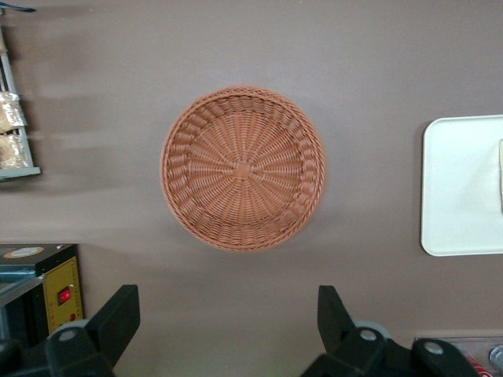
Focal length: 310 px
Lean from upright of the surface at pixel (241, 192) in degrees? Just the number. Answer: 89
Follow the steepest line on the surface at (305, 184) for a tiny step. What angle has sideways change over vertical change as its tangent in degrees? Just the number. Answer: 35
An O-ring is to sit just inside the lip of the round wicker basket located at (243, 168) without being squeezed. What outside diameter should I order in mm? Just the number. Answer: 276
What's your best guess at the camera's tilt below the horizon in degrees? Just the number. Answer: 82
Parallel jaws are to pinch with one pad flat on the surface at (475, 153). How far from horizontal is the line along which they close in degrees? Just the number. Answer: 90
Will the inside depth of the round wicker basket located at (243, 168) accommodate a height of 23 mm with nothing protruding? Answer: Yes
